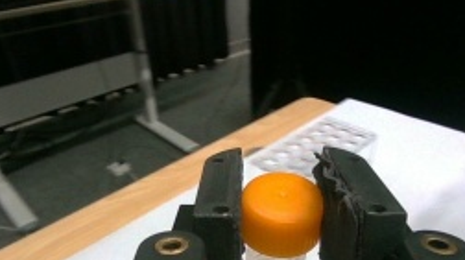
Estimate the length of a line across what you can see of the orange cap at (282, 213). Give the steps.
Physical size: about 2.1 cm
Endpoints: (282, 172), (282, 257)
Apparent size = 257 - 172 = 85 px
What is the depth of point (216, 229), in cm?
7.6
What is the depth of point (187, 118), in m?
2.17
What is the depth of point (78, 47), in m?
2.03
